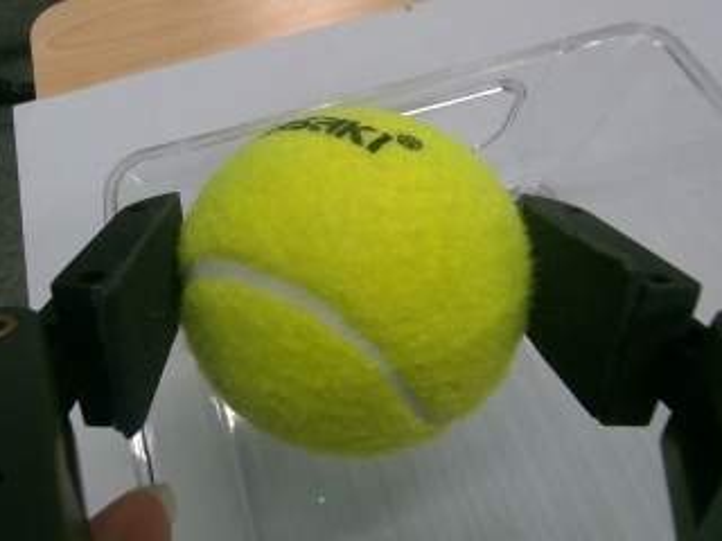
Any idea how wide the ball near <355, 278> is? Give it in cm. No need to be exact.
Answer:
around 7 cm
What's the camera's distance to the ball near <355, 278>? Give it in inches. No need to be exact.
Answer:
around 3 in
